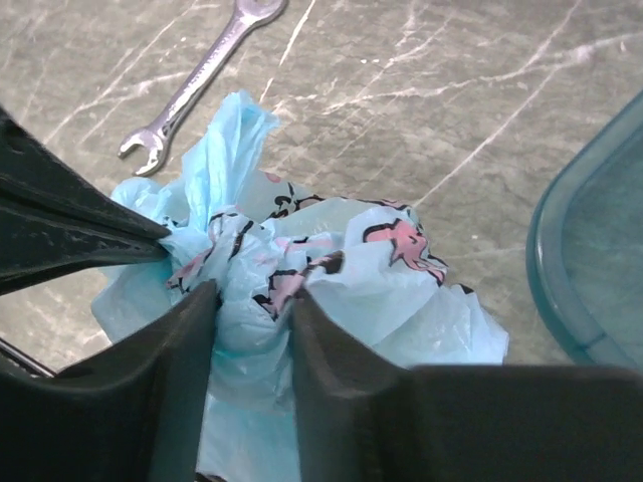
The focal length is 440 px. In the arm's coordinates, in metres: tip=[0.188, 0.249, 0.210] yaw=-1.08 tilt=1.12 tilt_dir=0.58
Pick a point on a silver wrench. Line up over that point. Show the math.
Silver wrench: at (191, 89)
Going straight down, the gripper lands at: (251, 293)
Gap right in the picture ≈ -0.101 m
Gap up in the picture ≈ 0.210 m
Picture right, in the arm's axes = (cos(yaw), sin(yaw)) = (cos(-1.08), sin(-1.08)) = (0.471, -0.882)
Picture up, in the arm's axes = (-sin(yaw), cos(yaw)) = (0.882, 0.471)
Move = gap right * picture right + gap up * picture up = -0.101 * (0.471, -0.882) + 0.210 * (0.882, 0.471) = (0.138, 0.188) m
Goal = tip + move = (0.188, 0.249) + (0.138, 0.188) = (0.326, 0.437) m
Distance to move = sqrt(0.138^2 + 0.188^2) = 0.233 m
Lined up before the move (within 0.02 m)? 0.233 >= 0.02, so no
